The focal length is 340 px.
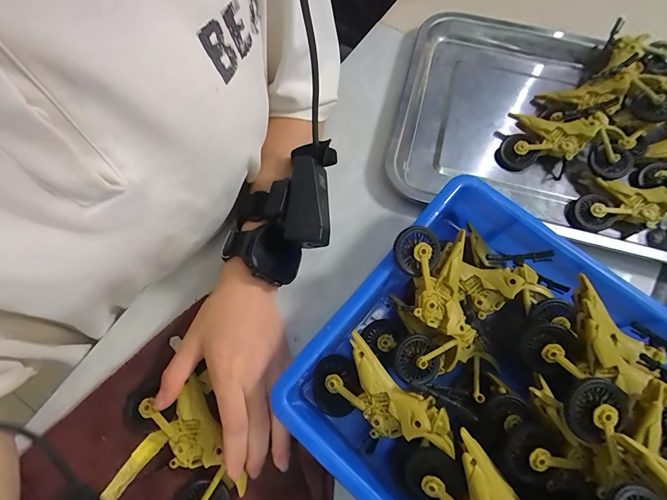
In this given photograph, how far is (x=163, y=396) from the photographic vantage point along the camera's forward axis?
0.26 meters

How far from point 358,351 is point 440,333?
0.232ft

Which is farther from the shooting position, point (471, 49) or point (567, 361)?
point (471, 49)

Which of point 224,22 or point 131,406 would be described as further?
point 131,406

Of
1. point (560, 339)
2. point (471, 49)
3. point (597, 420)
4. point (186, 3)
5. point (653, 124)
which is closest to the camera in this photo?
point (186, 3)

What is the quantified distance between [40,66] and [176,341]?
0.728 feet

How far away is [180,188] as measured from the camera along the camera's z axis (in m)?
0.22

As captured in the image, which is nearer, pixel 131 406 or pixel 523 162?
pixel 131 406

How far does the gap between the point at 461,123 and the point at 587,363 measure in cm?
27.3

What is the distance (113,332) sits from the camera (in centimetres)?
30.8

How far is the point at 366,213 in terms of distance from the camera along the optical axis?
1.133ft

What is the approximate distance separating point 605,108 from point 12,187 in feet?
1.64

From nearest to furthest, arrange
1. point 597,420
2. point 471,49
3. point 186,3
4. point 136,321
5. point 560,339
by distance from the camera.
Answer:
point 186,3 → point 597,420 → point 560,339 → point 136,321 → point 471,49

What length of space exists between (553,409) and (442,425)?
0.07 metres

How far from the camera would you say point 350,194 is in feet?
1.16

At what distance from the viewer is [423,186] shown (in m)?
0.35

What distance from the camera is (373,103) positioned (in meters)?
0.39

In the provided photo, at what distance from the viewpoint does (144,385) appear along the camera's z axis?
279 millimetres

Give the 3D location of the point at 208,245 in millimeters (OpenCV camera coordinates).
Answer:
(-120, -4, 324)

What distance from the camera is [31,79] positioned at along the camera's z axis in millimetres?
135

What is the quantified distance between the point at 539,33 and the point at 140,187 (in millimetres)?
465

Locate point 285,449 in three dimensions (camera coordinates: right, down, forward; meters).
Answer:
(-0.037, 0.153, 0.258)

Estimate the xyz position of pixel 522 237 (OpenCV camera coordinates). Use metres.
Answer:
(0.161, -0.011, 0.287)
